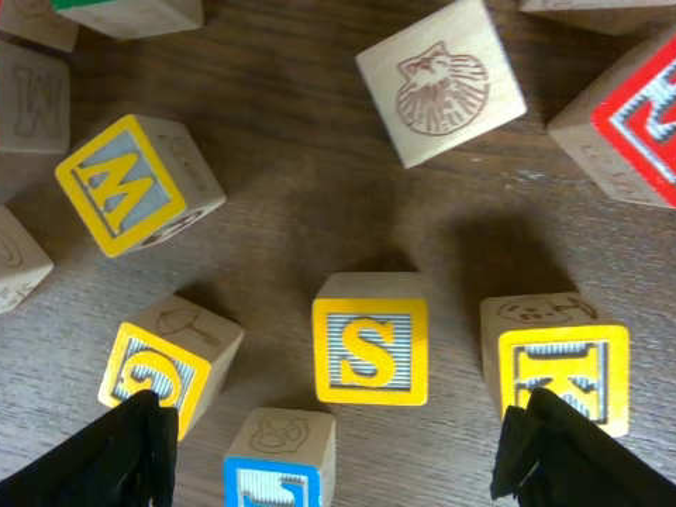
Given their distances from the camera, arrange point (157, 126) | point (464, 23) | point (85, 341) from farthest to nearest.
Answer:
1. point (85, 341)
2. point (157, 126)
3. point (464, 23)

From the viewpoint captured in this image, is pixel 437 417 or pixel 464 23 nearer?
pixel 464 23

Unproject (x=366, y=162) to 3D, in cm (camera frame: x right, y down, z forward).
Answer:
(0.9, -2.8, 14.4)

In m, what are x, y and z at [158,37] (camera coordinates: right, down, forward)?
(-0.058, -0.070, 0.145)

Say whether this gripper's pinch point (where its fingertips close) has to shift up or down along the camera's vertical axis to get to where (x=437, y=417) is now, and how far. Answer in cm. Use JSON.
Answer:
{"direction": "down", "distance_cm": 2.1}

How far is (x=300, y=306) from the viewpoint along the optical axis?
156mm

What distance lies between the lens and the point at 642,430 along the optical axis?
0.488 feet

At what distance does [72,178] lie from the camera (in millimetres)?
123

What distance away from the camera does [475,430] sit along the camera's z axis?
15.6 cm

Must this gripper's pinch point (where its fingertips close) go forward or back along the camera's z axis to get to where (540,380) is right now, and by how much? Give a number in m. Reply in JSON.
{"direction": "forward", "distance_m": 0.023}

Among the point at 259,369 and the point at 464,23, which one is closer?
the point at 464,23

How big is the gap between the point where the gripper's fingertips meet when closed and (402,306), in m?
0.039

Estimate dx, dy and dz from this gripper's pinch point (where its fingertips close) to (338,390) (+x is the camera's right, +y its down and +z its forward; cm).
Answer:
(0.5, 0.3, 3.2)

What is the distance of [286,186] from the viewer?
14.9cm

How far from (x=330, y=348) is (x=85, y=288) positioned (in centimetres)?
10.2

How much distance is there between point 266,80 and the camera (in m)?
0.143

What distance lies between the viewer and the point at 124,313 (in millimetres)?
166

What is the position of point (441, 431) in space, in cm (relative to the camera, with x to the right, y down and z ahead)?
(3.5, 6.1, 15.8)

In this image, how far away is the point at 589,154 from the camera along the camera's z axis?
0.122 m

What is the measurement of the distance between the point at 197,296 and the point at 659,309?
0.148m

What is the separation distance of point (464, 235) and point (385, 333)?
0.044m

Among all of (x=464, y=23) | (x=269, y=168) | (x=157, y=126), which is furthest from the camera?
(x=269, y=168)

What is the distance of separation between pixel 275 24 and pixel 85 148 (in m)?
0.068

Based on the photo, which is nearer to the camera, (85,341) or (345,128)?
(345,128)

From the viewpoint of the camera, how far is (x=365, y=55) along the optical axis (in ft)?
0.357

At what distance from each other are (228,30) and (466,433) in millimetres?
153
